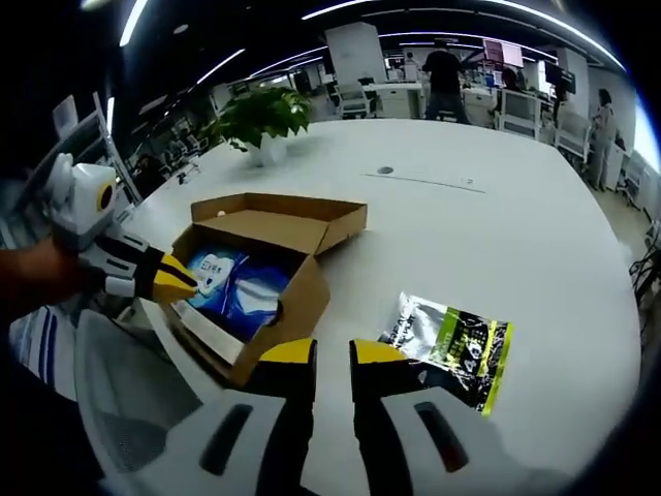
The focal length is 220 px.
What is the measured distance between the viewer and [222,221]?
380 millimetres

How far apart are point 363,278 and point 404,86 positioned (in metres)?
3.25

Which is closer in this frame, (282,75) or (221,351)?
(221,351)

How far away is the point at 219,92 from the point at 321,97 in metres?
3.21

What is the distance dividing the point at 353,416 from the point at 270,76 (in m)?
6.89

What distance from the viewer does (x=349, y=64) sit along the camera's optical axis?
3.99 metres

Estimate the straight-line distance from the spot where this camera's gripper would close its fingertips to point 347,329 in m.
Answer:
0.13

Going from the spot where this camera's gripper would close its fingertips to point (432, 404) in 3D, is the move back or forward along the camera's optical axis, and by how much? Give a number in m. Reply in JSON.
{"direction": "back", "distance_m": 0.081}

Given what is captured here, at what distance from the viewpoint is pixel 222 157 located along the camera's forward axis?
1.14m

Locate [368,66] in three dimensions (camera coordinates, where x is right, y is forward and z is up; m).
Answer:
(0.897, 3.909, 4.302)

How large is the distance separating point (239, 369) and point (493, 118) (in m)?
3.06

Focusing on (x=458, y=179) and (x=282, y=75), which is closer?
(x=458, y=179)

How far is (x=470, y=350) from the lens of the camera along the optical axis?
0.19 m

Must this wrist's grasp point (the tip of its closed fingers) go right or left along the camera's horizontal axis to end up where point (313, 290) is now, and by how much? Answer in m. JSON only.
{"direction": "left", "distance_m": 0.031}

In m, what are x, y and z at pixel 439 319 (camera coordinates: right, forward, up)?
(0.130, 0.227, -0.090)

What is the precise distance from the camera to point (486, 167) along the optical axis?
447 mm

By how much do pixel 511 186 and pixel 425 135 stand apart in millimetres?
404

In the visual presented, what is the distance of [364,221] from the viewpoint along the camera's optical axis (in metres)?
0.34

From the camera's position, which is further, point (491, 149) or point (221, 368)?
point (491, 149)

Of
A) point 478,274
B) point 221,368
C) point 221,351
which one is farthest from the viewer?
point 478,274

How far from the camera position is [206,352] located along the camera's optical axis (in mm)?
188

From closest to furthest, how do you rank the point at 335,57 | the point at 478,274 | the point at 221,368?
the point at 221,368
the point at 478,274
the point at 335,57

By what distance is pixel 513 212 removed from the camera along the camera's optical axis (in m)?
0.32

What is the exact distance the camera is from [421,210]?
38.0 centimetres

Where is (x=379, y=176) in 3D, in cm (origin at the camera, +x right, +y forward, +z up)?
(11.8, 50.6, 16.7)

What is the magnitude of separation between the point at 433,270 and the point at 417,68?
5586 millimetres

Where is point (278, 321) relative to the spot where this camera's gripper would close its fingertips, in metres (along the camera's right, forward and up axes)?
(-0.062, 0.068, -0.019)
